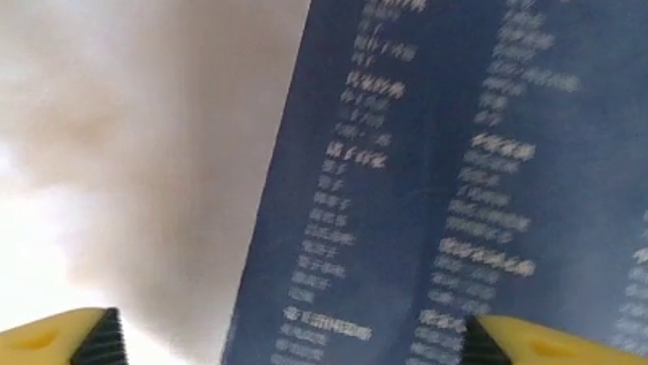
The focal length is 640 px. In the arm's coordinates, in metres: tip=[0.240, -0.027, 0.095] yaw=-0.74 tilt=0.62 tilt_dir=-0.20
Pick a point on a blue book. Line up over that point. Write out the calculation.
Blue book: pixel (556, 123)
Where the gripper would land: (124, 200)
Offset right in the picture ≈ 0.052 m
Offset up in the picture ≈ 0.030 m
Picture right, in the arm's axes = (cos(yaw), sin(yaw)) = (cos(-0.74), sin(-0.74)) = (0.738, -0.674)
Picture up, in the arm's axes = (-sin(yaw), cos(yaw)) = (0.674, 0.738)
Move = offset right × picture right + offset up × picture up = 0.052 × (0.738, -0.674) + 0.030 × (0.674, 0.738) = (0.059, -0.013) m
New position = tip + move = (0.240, -0.027) + (0.059, -0.013) = (0.299, -0.040) m
Length of the move = √(0.059² + (-0.013)²) = 0.060 m
Lined up already (within 0.02 m)? 0.060 ≥ 0.02, so no
